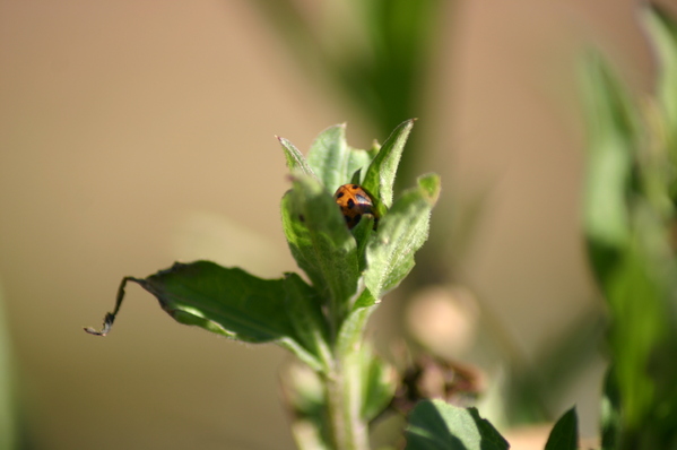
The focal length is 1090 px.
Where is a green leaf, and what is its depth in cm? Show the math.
Location: (233, 306)
Edges: (122, 282), (323, 327)
Size in pixels = √((323 - 122)² + (327 - 282)²) = 206 px
Real size ≈ 2.3 cm
Distance = focal length · real size / size in pixels = 1090 · 2.3 / 206 = 12.2 cm
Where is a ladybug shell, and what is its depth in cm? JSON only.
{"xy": [354, 204], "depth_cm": 11.9}
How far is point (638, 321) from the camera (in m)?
0.132
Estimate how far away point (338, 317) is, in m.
0.122
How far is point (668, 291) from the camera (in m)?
0.125
